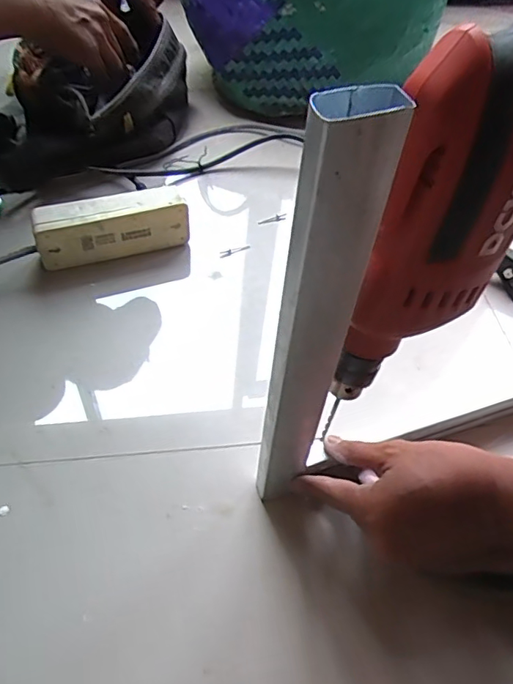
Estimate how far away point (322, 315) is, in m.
0.286
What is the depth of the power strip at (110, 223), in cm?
56.1
